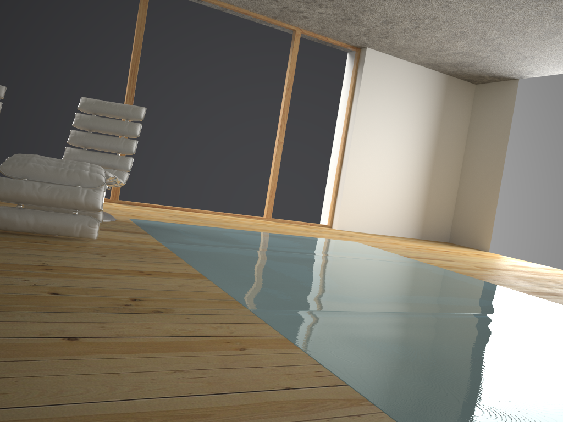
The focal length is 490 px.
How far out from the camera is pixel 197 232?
397cm

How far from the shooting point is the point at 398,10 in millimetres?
5026

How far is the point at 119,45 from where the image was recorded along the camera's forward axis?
5.16 metres

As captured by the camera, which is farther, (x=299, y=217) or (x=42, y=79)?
(x=299, y=217)

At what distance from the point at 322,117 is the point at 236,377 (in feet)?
17.7

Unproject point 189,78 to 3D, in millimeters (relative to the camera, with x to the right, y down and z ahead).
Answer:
(-1047, -1337, 5539)

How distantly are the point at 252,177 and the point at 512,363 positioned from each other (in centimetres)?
451

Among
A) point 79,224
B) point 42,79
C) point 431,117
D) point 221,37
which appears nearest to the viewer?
point 79,224

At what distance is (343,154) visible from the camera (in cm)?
659

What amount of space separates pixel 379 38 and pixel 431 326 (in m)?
4.67

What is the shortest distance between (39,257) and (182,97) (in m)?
3.60

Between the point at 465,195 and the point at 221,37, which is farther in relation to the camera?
the point at 465,195

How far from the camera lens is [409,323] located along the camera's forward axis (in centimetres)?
210

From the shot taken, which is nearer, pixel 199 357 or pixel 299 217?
pixel 199 357

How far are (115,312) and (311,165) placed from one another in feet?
16.2

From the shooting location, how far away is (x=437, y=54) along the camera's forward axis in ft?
20.5

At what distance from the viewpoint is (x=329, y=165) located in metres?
6.53

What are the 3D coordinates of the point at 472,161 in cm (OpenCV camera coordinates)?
(286, -52, 730)

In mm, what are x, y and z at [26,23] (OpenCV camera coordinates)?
(-2482, -1681, 4746)

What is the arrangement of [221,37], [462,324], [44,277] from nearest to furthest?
1. [44,277]
2. [462,324]
3. [221,37]

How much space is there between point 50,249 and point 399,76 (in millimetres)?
5474

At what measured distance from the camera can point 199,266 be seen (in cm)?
259

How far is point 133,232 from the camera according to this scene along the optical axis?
3.40m
